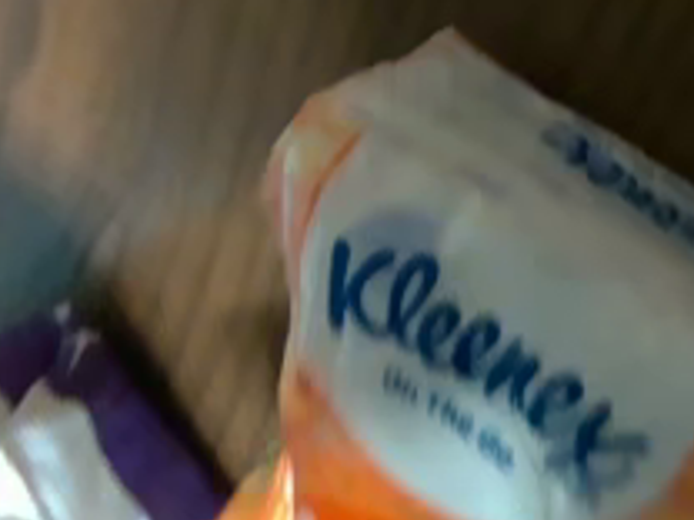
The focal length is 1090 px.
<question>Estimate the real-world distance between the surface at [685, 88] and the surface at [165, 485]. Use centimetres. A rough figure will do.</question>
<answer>It comes to 10 cm.</answer>
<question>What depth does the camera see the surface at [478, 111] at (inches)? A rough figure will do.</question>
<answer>Around 4 in.</answer>
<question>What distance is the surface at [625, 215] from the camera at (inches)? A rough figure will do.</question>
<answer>It's roughly 4 in from the lens.</answer>
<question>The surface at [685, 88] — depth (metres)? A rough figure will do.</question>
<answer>0.10 m or so.</answer>
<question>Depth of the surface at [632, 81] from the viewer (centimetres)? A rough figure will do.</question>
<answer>The camera is 10 cm from the surface at [632, 81].</answer>
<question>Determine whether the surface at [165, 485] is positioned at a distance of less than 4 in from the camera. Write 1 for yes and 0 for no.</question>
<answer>0</answer>
